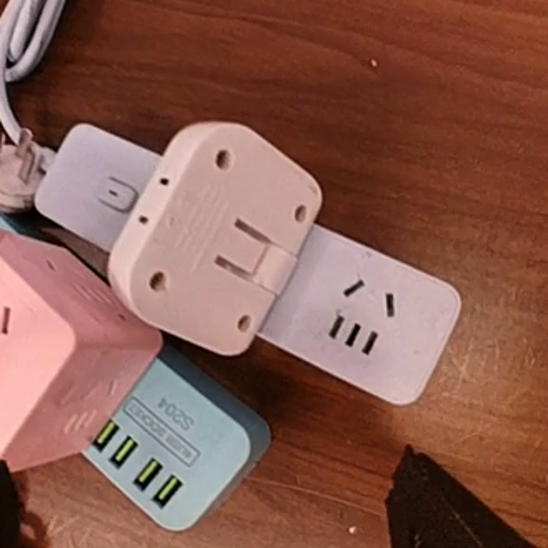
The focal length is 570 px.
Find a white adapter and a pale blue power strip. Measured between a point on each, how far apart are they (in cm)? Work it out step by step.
White adapter: at (204, 257), depth: about 16.5 cm
Pale blue power strip: at (180, 443), depth: about 18.3 cm
Gap across the image: about 6.9 cm
Depth gap = 18.3 - 16.5 = 1.8 cm
Distance = sqrt(gap across the image^2 + depth gap^2) = sqrt(6.9^2 + 1.8^2) = 7.1 cm
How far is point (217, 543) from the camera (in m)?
0.195
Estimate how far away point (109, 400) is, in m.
0.181
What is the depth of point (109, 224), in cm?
22.2
